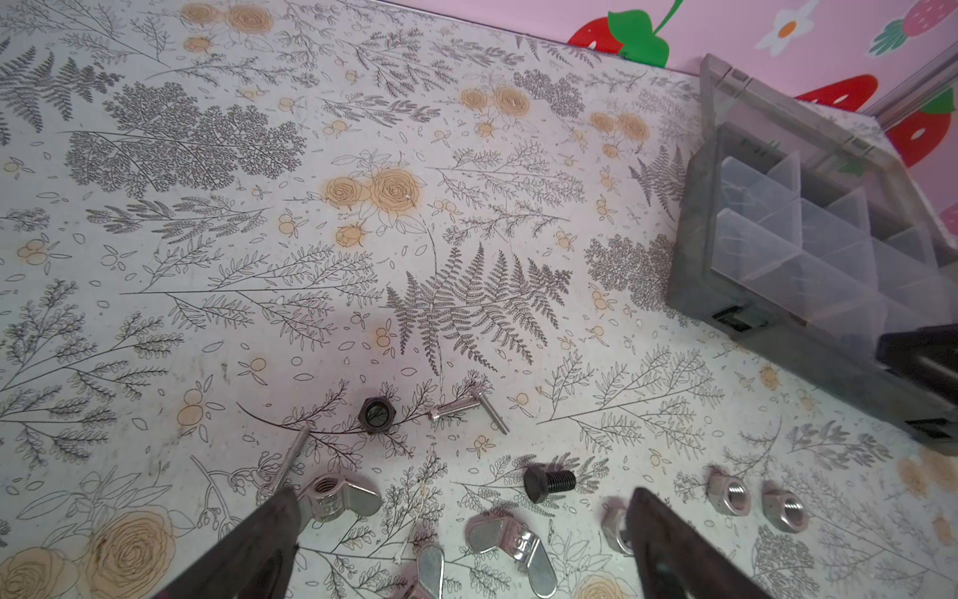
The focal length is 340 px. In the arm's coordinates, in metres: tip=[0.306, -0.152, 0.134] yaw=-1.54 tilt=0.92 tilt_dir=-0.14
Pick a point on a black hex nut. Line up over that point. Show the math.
Black hex nut: at (377, 415)
Going straight down, the gripper lands at: (424, 486)
Error right in the image ≈ -0.032 m
Error up in the image ≈ 0.039 m
Image right, in the arm's axes = (cos(yaw), sin(yaw)) = (cos(-1.54), sin(-1.54)) = (0.031, -1.000)
Image up, in the arm's axes = (-sin(yaw), cos(yaw)) = (1.000, 0.031)
Move = error right × image right + error up × image up = -0.032 × (0.031, -1.000) + 0.039 × (1.000, 0.031) = (0.038, 0.033) m
Goal = tip + move = (0.306, -0.152) + (0.038, 0.033) = (0.344, -0.119) m
Length of the move = √(0.038² + 0.033²) = 0.050 m
Lined up to begin with (within 0.02 m)? 0.050 ≥ 0.02, so no
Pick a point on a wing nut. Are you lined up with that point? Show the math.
Wing nut: at (511, 539)
Going straight down, the gripper lands at: (424, 486)
Error right in the image ≈ 0.050 m
Error up in the image ≈ -0.026 m
Image right, in the arm's axes = (cos(yaw), sin(yaw)) = (cos(-1.54), sin(-1.54)) = (0.031, -1.000)
Image up, in the arm's axes = (-sin(yaw), cos(yaw)) = (1.000, 0.031)
Move = error right × image right + error up × image up = 0.050 × (0.031, -1.000) + (-0.026) × (1.000, 0.031) = (-0.024, -0.051) m
Goal = tip + move = (0.306, -0.152) + (-0.024, -0.051) = (0.282, -0.203) m
Length of the move = √((-0.024)² + (-0.051)²) = 0.056 m
Lined up (within 0.02 m)? 0.056 ≥ 0.02, so no
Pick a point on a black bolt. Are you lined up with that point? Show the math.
Black bolt: at (549, 480)
Going straight down, the gripper lands at: (424, 486)
Error right in the image ≈ 0.076 m
Error up in the image ≈ 0.003 m
Image right, in the arm's axes = (cos(yaw), sin(yaw)) = (cos(-1.54), sin(-1.54)) = (0.031, -1.000)
Image up, in the arm's axes = (-sin(yaw), cos(yaw)) = (1.000, 0.031)
Move = error right × image right + error up × image up = 0.076 × (0.031, -1.000) + 0.003 × (1.000, 0.031) = (0.005, -0.076) m
Goal = tip + move = (0.306, -0.152) + (0.005, -0.076) = (0.311, -0.228) m
Length of the move = √(0.005² + (-0.076)²) = 0.076 m
Lined up (within 0.02 m)? 0.076 ≥ 0.02, so no
